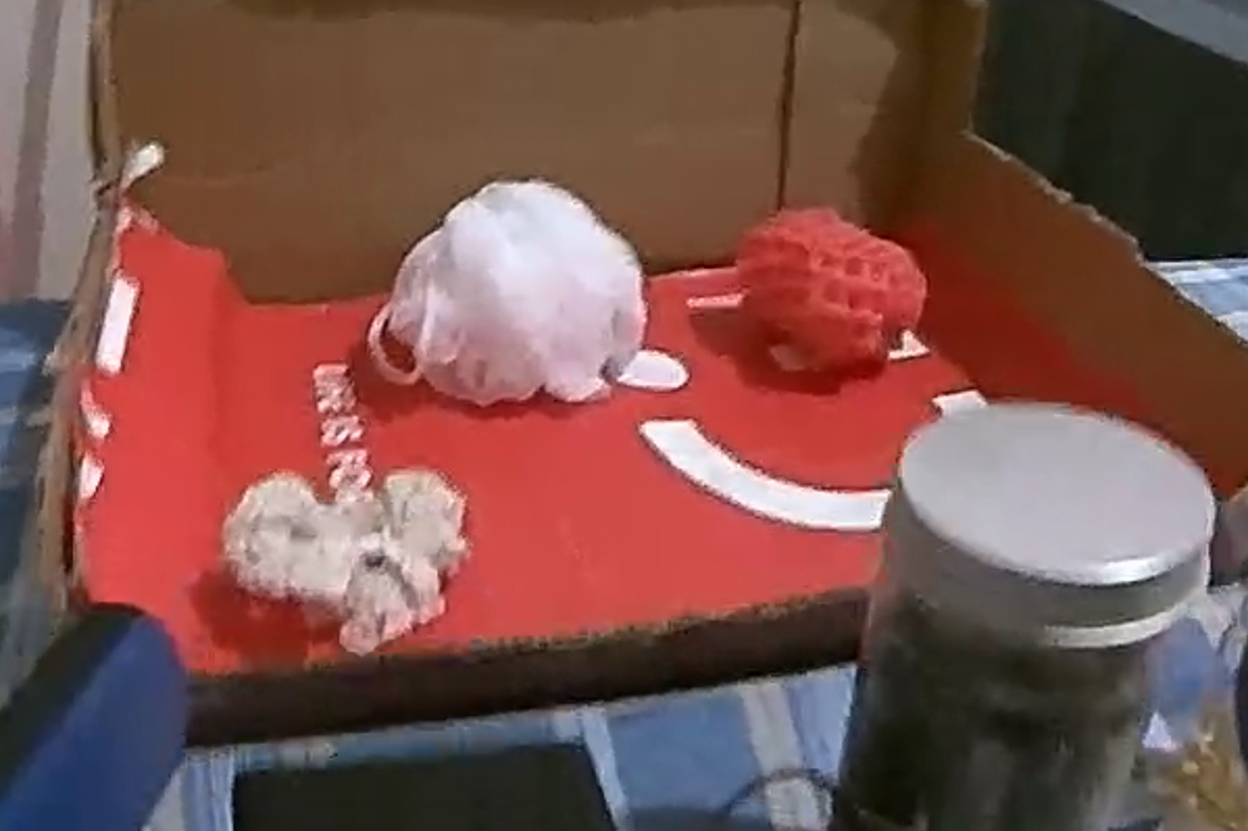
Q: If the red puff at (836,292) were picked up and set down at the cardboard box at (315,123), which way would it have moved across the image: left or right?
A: Left.
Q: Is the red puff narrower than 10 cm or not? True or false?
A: True.
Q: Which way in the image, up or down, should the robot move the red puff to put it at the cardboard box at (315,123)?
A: Up.
